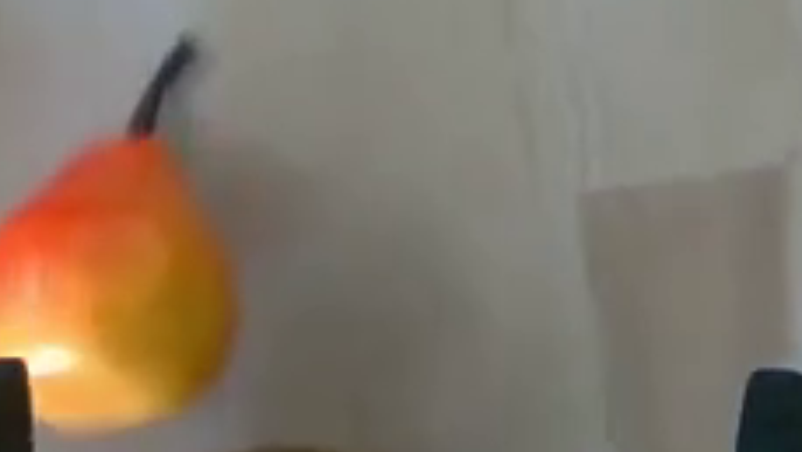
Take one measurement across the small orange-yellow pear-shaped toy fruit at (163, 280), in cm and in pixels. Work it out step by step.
Actual size ≈ 2.9 cm
Edge pixels: (58, 175), (229, 346)
Size in the image = √((229 - 58)² + (346 - 175)²) = 242 px
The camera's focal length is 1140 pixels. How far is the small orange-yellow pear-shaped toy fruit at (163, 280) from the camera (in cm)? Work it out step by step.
Distance from the camera = focal length × actual size / size in the image = 1140 × 2.9 / 242 = 13.7 cm
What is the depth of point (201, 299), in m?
0.129
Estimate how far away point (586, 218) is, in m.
0.159
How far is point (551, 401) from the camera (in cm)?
15.8
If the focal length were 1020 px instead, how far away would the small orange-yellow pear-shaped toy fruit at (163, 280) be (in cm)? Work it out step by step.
Distance from the camera = focal length × actual size / size in the image = 1020 × 2.9 / 242 = 12.2 cm
